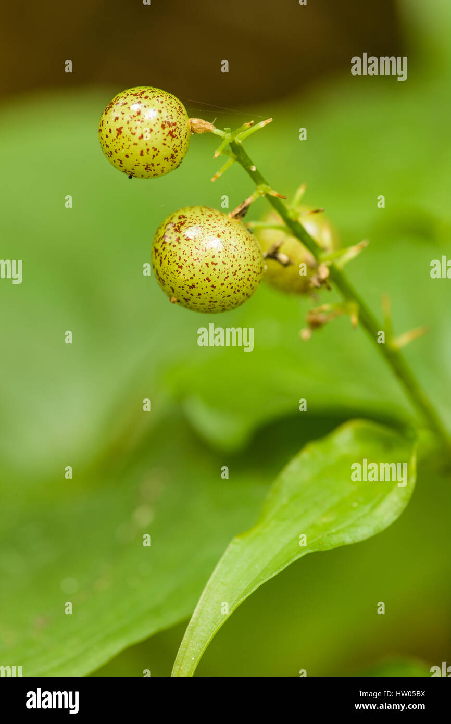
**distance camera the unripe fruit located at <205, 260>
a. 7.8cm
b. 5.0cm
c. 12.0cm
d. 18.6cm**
b

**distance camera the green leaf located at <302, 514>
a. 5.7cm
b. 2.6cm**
a

